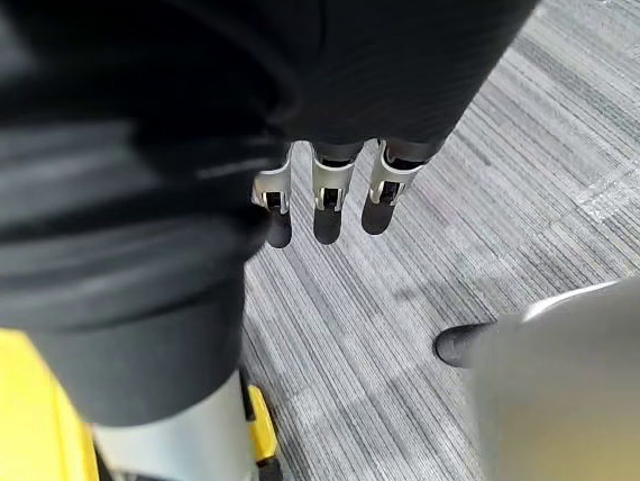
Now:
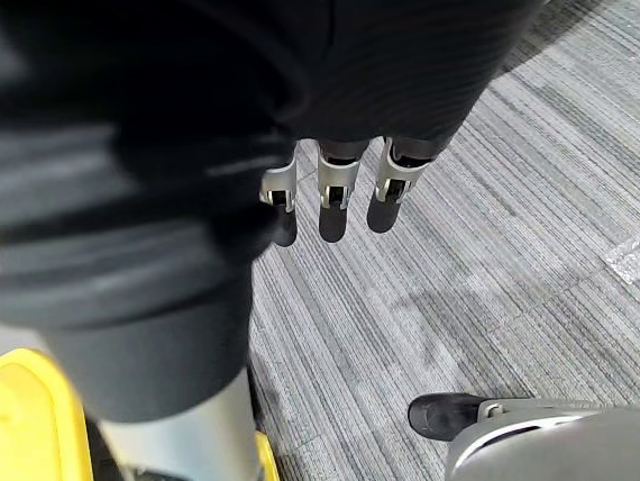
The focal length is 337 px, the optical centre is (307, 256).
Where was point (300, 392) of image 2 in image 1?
[290, 348]
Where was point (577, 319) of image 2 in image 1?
[549, 260]
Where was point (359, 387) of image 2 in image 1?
[345, 338]
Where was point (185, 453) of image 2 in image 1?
on the gripper
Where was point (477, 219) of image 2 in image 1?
[454, 171]
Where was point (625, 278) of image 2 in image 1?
[596, 217]
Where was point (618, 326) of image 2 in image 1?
[588, 263]
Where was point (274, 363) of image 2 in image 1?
[264, 323]
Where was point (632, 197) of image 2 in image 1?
[602, 139]
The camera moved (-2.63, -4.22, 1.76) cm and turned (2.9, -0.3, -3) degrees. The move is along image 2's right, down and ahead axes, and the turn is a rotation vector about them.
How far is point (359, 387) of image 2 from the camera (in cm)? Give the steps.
In image 1: (345, 338)
Lens distortion: small
With the camera's turn undone = (345, 338) rotated by (-2.9, 0.3, 3) degrees = (342, 358)
Parallax in y = 358 - 387 = -29 px
Pixels from centre = 358 - 256 = 102 px
Depth = (focal length * move down - pixels from centre * move ahead) / parallax = (337 * (-4.22) - 102 * 1.76) / (-29) = (-1422.14 - 179.52) / (-29) = -1601.66 / (-29) = 55.2 cm
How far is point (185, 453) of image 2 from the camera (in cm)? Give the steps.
In image 1: it moves with the camera, so can't triangulate
Depth by eye: about 6.2 cm
